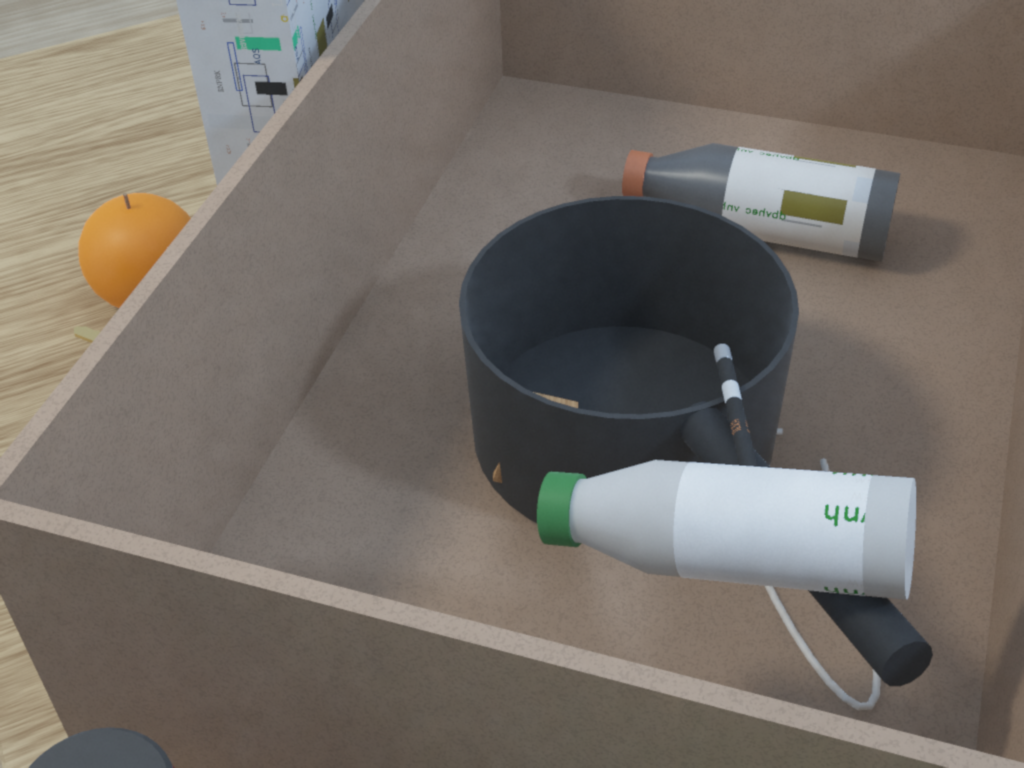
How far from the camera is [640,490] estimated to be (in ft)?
1.760

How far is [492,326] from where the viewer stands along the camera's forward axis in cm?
76.2

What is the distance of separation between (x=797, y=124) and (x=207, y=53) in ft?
1.418

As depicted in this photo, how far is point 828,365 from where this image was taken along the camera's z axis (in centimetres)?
79.8

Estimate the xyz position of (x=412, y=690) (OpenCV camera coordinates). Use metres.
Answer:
(-0.036, 0.111, 0.502)

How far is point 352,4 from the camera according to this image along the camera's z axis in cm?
85.7

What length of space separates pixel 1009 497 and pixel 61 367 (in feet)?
1.759

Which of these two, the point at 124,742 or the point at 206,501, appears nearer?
the point at 124,742

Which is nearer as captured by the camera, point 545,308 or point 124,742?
point 124,742

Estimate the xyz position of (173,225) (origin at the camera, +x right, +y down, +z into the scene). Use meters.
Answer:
(-0.201, -0.094, 0.821)

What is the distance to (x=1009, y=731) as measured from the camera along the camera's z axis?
0.533 metres

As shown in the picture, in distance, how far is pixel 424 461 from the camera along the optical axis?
75.4 cm

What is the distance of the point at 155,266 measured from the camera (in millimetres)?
617

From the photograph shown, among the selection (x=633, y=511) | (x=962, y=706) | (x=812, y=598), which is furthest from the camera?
(x=812, y=598)

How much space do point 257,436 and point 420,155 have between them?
246mm

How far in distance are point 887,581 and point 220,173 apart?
1.513 ft

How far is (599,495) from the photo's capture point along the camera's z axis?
54.7 centimetres
